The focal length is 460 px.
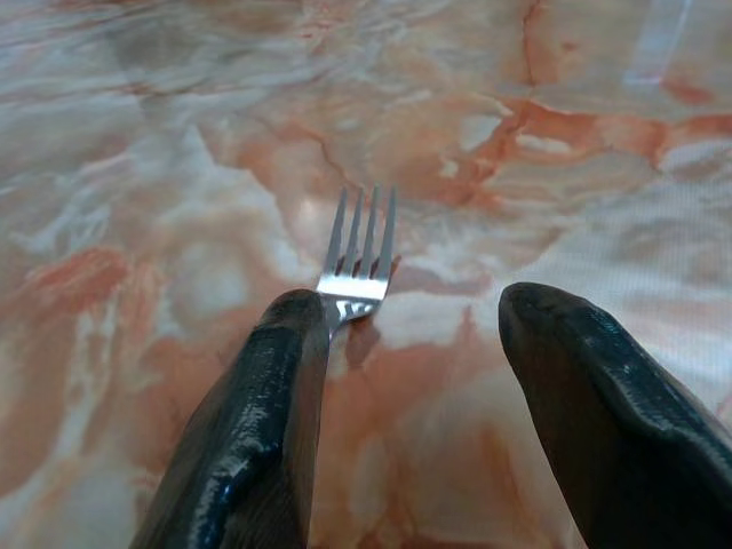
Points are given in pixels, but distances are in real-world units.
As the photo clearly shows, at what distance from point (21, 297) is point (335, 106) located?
0.581 feet

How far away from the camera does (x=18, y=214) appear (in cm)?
21.9

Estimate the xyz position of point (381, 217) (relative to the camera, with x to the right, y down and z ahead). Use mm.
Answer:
(6, -20, 183)

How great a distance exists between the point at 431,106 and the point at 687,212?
13.3cm

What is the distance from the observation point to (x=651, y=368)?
0.065 m

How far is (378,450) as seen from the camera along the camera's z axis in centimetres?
11.7

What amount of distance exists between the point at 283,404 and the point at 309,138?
0.641 ft

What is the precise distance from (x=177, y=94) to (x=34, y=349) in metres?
0.208

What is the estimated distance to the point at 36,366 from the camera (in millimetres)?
150

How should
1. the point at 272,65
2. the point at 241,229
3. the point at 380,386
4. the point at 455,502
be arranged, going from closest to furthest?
the point at 455,502
the point at 380,386
the point at 241,229
the point at 272,65

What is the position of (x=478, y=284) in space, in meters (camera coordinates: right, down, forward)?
(0.038, 0.005, 0.152)

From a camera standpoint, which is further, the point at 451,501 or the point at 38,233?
the point at 38,233

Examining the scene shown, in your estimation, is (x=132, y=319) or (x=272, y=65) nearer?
(x=132, y=319)

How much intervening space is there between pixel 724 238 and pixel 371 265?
0.120 m

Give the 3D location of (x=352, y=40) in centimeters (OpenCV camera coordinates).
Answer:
(-0.9, -17.0, 34.0)

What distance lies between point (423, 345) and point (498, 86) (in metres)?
0.181

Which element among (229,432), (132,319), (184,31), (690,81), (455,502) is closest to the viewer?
(229,432)

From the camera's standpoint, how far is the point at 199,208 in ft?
0.667

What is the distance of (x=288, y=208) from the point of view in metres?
0.195

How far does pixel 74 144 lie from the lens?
0.268m

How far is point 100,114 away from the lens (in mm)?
296

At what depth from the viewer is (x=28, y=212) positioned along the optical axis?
22.0 cm

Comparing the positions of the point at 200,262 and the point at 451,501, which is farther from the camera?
the point at 200,262
